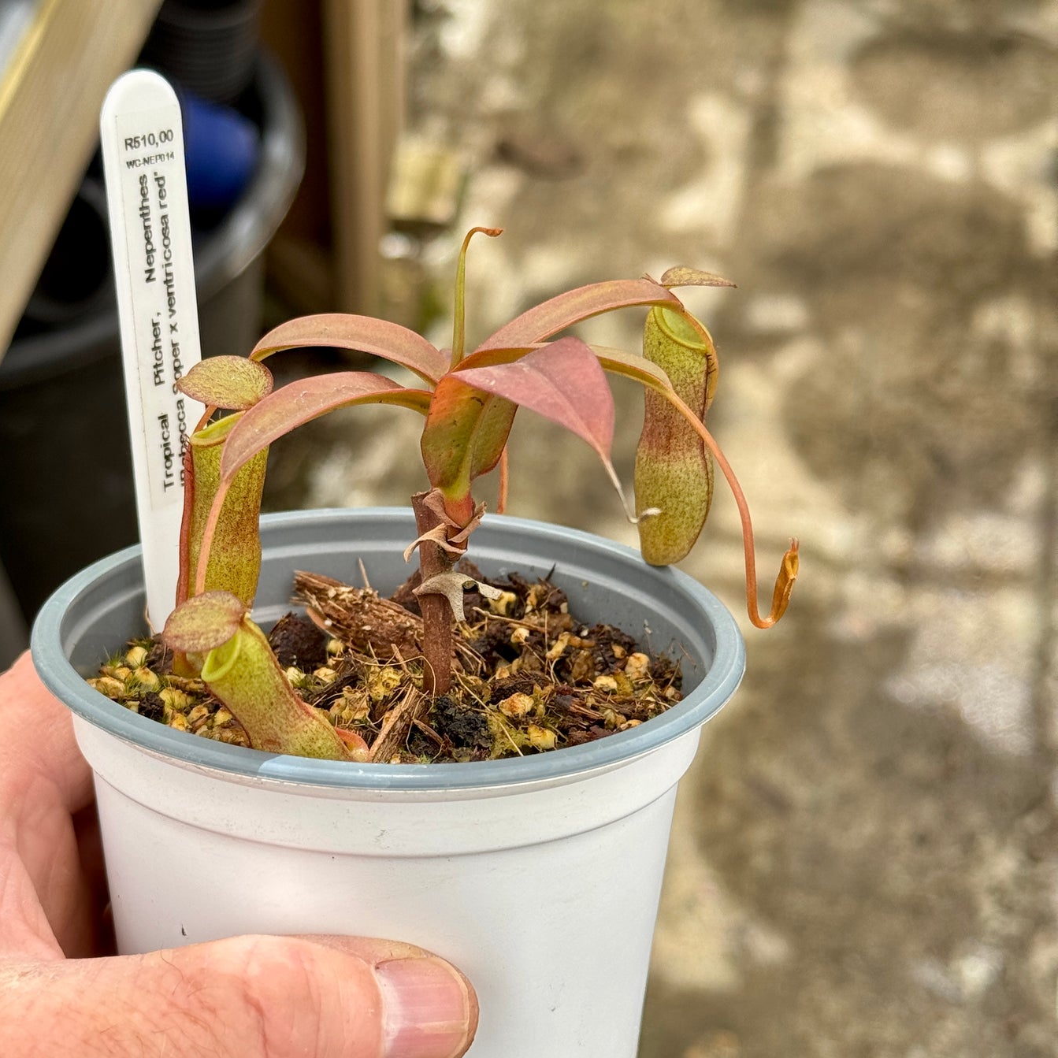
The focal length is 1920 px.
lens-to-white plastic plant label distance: 34.3 cm.
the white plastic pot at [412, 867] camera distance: 31.6 cm.
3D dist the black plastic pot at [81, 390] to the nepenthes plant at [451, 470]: 37.6 cm.
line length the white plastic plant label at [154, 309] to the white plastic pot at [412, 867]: 11.0 cm.
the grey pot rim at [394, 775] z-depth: 29.7 cm.
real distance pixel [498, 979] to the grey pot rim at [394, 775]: 5.5 cm.
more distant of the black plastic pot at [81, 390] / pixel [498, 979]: The black plastic pot at [81, 390].
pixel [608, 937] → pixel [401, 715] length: 5.4 cm.
